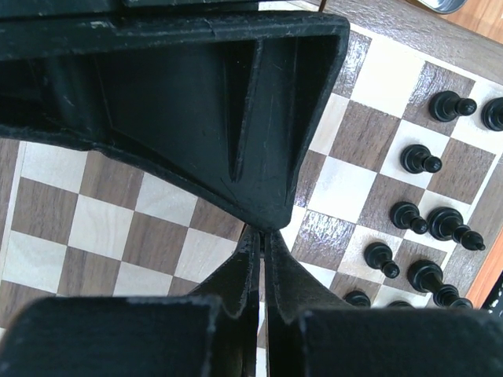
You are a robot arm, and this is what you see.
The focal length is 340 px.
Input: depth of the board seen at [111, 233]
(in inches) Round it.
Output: about 7 inches
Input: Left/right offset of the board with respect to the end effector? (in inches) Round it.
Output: left by 3 inches
